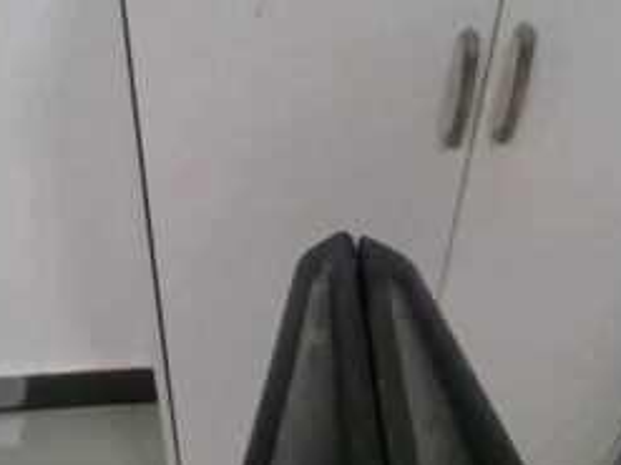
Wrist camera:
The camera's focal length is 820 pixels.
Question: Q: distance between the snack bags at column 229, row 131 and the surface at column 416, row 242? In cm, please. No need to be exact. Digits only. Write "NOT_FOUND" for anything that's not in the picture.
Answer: NOT_FOUND

